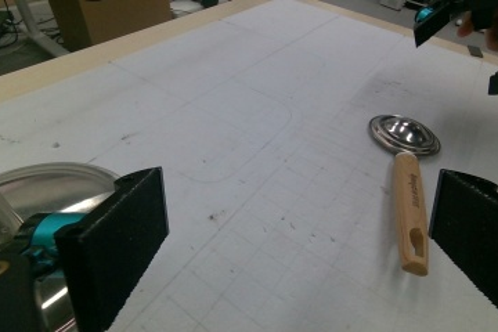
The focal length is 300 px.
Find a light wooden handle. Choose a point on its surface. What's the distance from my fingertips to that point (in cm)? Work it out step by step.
Where the fingertips would meet: at (294, 185), depth ≈ 11.4 cm
Light wooden handle: at (410, 201), depth ≈ 22.0 cm
Forward = object depth − fingertip depth = 22.0 − 11.4 = 10.6 cm
Right of the fingertips ≈ 9.5 cm
Down from the fingertips ≈ 1.9 cm
Distance = √(forward² + right² + down²) = √(10.6² + 9.5² + 1.9²) = 14.4 cm
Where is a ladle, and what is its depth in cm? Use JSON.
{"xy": [403, 136], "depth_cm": 30.7}
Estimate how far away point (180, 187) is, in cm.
23.9
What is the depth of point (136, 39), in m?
0.417
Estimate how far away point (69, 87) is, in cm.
31.5
